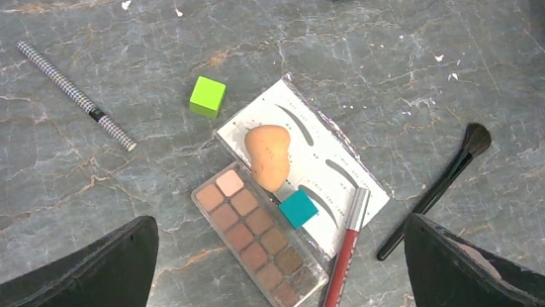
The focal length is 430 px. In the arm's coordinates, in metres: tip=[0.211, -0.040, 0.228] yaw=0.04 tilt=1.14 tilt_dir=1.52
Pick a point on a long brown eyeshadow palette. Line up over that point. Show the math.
Long brown eyeshadow palette: pixel (241, 213)
Going straight down, the gripper lands at: (231, 255)
Error right in the image ≈ 0.007 m
Error up in the image ≈ 0.035 m
Image right, in the arm's axes = (cos(yaw), sin(yaw)) = (cos(0.04), sin(0.04)) = (0.999, 0.040)
Image up, in the arm's axes = (-sin(yaw), cos(yaw)) = (-0.040, 0.999)
Move = error right · image right + error up · image up = 0.007 · (0.999, 0.040) + 0.035 · (-0.040, 0.999) = (0.006, 0.035) m
New position = tip + move = (0.211, -0.040) + (0.006, 0.035) = (0.217, -0.005) m
Length of the move = √(0.006² + 0.035²) = 0.036 m
Lined up before moving (within 0.02 m)? 0.036 ≥ 0.02, so no
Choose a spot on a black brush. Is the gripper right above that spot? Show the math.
Black brush: pixel (477, 135)
Going straight down, the gripper lands at: (231, 255)
Error right in the image ≈ 0.240 m
Error up in the image ≈ 0.117 m
Image right, in the arm's axes = (cos(yaw), sin(yaw)) = (cos(0.04), sin(0.04)) = (0.999, 0.040)
Image up, in the arm's axes = (-sin(yaw), cos(yaw)) = (-0.040, 0.999)
Move = error right · image right + error up · image up = 0.240 · (0.999, 0.040) + 0.117 · (-0.040, 0.999) = (0.235, 0.126) m
New position = tip + move = (0.211, -0.040) + (0.235, 0.126) = (0.446, 0.086) m
Length of the move = √(0.235² + 0.126²) = 0.267 m
Lined up (within 0.02 m)? 0.267 ≥ 0.02, so no
